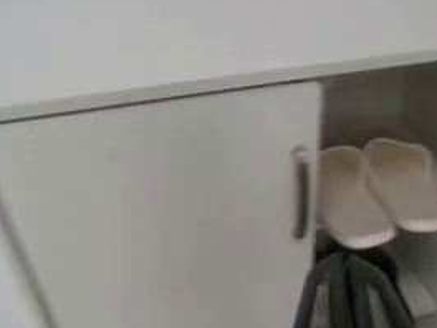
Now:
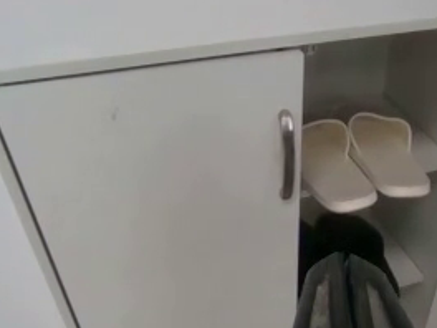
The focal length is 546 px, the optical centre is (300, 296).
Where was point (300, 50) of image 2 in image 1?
[317, 81]
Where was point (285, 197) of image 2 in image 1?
[298, 237]
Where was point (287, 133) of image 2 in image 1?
[301, 169]
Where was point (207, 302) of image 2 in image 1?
out of view
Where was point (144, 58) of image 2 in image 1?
[147, 93]
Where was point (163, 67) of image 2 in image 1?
[167, 101]
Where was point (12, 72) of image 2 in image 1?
out of view
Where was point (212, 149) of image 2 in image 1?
[220, 187]
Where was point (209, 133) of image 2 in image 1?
[217, 170]
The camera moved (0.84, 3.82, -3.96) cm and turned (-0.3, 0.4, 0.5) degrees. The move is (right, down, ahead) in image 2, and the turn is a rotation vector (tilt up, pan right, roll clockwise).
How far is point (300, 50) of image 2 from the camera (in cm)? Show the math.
In image 1: (317, 81)
Lens distortion: small
With the camera's turn undone = (317, 81) rotated by (0.3, -0.4, -0.5) degrees = (311, 78)
Shift in y = 78 − 50 = 28 px
Pixels from centre = 78 − 296 = -218 px
Depth = (focal length × move down − pixels from centre × move ahead) / shift = (546 × 3.82 − (-218) × (-3.96)) / 28 = (2085.72 − 863.28) / 28 = 1222.44 / 28 = 43.7 cm
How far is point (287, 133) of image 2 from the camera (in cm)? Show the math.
In image 1: (301, 169)
Lens distortion: small
With the camera's turn undone = (301, 169) rotated by (0.3, -0.4, -0.5) degrees = (296, 166)
Shift in y = 166 − 133 = 33 px
Pixels from centre = 166 − 296 = -130 px
Depth = (focal length × move down − pixels from centre × move ahead) / shift = (546 × 3.82 − (-130) × (-3.96)) / 33 = (2085.72 − 514.8) / 33 = 1570.92 / 33 = 47.6 cm
